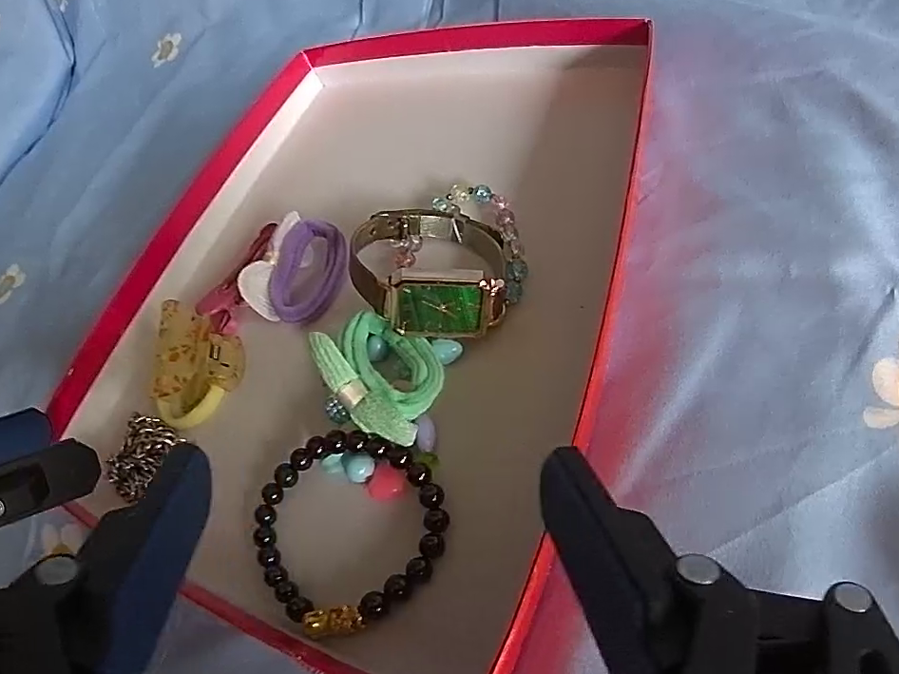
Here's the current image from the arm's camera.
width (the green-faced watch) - 5.7 centimetres
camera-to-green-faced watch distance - 18.9 centimetres
